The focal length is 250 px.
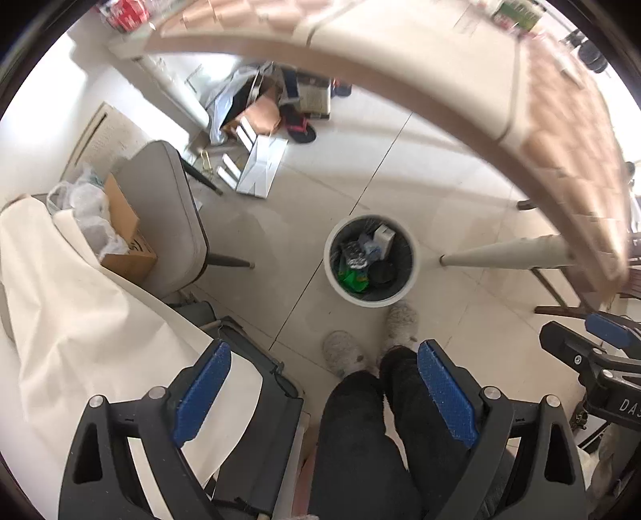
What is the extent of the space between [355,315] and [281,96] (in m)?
1.014

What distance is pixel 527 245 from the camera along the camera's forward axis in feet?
1.289

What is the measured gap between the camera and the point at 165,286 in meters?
0.461

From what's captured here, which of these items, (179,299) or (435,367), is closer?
(435,367)

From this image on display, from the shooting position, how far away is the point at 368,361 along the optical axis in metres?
0.823

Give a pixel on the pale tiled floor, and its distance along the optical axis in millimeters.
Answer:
[320, 192], 904 millimeters

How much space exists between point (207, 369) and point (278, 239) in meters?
0.844

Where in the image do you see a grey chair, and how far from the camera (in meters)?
(168, 216), 0.460 meters

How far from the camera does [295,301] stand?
2.938ft

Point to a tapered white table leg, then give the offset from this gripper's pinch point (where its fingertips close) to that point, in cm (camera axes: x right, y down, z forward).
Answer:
(500,251), offset (45.0, -8.5, 36.7)

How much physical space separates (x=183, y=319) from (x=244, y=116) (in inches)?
29.21

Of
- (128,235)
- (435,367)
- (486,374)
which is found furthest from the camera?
(486,374)

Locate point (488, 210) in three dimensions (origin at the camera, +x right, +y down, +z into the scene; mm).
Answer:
(728, -269, 870)

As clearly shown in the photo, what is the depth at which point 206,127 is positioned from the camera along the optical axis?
0.773 m

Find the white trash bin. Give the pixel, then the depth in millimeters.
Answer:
(327, 256), 621 millimeters

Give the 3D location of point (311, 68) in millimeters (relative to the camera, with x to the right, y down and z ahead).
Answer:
(-12, -223, 200)

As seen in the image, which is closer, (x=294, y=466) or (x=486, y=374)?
(x=294, y=466)

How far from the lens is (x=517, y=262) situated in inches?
17.20

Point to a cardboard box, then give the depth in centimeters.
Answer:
(127, 235), 34.5 centimeters

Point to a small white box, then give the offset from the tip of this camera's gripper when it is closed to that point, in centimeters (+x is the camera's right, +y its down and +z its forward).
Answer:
(382, 236), offset (16.2, -13.0, 51.0)

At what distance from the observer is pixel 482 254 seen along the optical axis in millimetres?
586

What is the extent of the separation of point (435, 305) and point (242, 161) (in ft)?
3.215

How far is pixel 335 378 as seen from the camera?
879 mm
